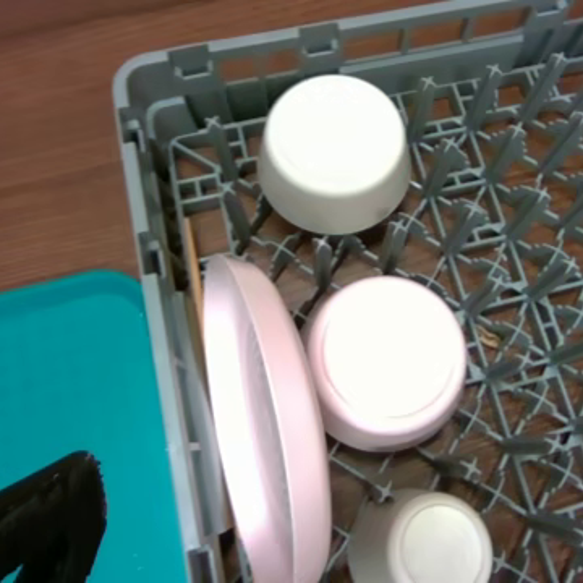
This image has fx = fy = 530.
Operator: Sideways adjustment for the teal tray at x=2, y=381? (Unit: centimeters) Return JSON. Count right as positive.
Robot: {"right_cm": -26.7}
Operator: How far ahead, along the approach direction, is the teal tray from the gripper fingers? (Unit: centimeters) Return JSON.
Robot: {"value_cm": 25.7}
